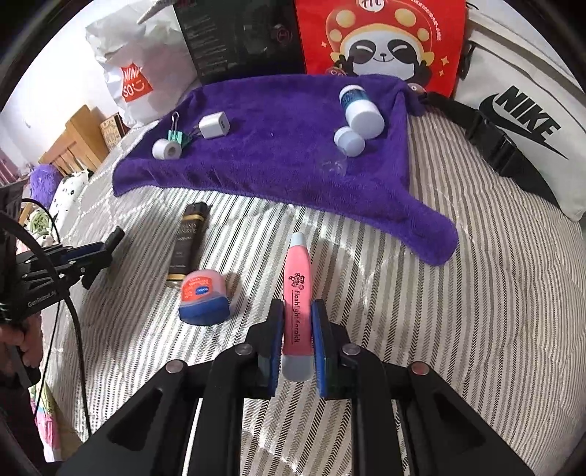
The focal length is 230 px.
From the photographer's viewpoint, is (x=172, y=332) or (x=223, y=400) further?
(x=172, y=332)

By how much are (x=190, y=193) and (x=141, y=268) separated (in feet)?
0.30

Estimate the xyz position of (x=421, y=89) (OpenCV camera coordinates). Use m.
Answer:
(0.179, -0.231, 0.229)

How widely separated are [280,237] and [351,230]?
0.05m

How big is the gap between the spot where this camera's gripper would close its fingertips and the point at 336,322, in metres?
0.03

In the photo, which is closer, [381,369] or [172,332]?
[381,369]

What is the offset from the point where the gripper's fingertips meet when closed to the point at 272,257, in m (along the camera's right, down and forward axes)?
(-0.020, -0.030, 0.033)

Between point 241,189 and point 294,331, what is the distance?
12.7 cm

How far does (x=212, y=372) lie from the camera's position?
64 millimetres

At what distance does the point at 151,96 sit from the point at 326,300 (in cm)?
46.3

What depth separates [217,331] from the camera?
0.463ft

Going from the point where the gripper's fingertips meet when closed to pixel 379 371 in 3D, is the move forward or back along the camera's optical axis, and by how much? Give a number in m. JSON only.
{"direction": "back", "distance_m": 0.064}

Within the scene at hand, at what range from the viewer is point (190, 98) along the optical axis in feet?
0.94

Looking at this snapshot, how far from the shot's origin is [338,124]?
22.4cm

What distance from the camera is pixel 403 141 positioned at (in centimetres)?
15.8

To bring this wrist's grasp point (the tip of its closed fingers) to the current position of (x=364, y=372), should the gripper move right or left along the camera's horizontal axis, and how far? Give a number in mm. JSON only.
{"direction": "right", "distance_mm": 22}

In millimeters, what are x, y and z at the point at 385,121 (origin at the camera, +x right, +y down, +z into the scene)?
(100, -144, 213)

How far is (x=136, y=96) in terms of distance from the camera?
0.27m

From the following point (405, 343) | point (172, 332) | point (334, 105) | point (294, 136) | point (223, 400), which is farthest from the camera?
point (334, 105)

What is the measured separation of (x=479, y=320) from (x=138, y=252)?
0.993 ft

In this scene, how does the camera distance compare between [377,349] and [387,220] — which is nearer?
[377,349]

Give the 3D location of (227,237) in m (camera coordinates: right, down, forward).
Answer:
(-0.057, -0.009, 0.176)

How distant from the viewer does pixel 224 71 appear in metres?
0.30

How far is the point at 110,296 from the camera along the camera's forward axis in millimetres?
167

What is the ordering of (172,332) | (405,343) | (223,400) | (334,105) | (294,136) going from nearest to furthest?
(223,400) → (405,343) → (172,332) → (294,136) → (334,105)

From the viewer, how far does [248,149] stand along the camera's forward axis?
0.729 ft

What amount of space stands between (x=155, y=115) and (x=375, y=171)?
0.45 m
